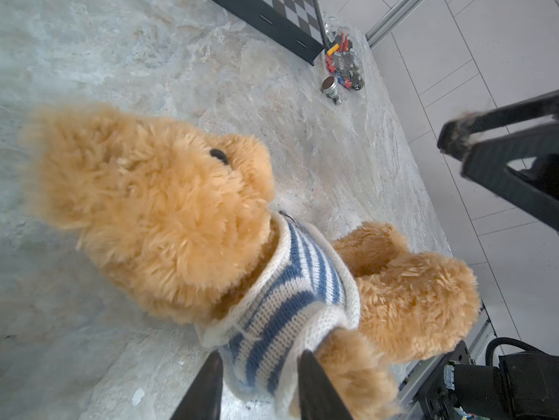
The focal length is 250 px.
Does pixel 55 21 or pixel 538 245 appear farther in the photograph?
pixel 538 245

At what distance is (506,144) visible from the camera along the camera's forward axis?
0.403ft

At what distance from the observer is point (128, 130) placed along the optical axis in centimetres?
10.1

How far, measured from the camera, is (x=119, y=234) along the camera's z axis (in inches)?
3.74

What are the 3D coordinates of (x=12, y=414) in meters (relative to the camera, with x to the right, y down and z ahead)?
(-0.146, 0.104, 0.118)

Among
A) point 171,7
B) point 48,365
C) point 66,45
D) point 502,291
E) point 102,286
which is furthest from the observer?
point 502,291

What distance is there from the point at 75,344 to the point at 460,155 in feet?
0.885

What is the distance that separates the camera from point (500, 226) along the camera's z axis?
24.54 inches

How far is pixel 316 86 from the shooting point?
1.527ft

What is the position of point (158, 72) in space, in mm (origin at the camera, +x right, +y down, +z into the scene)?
(-127, -133, 254)

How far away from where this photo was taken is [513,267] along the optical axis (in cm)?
61.0

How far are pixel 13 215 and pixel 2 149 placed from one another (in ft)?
0.144

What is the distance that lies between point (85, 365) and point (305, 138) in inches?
13.74

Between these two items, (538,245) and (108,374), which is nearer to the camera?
(108,374)

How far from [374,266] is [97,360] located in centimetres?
21.3

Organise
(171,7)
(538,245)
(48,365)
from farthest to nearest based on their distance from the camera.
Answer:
(538,245)
(171,7)
(48,365)

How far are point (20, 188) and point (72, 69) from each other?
0.353 ft

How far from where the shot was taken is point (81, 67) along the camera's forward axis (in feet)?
0.674

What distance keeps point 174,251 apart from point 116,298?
0.104 meters

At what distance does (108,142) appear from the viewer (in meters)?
0.096

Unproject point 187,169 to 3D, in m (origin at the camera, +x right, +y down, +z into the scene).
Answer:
(-0.041, -0.016, 0.107)

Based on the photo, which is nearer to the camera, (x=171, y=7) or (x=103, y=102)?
(x=103, y=102)

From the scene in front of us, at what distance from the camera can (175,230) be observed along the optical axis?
10.4cm
